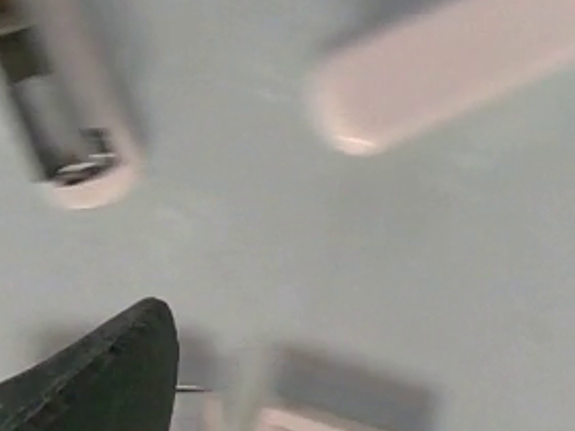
> Can you tell me which is farther away, pixel column 163, row 141 or the closed white stapler at column 491, row 36?
pixel column 163, row 141
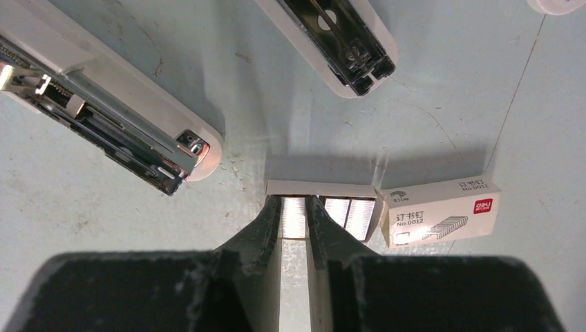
> Can you tell me which is farther away, the small white box at column 442, row 211 or the stapler at column 117, row 111?
small white box
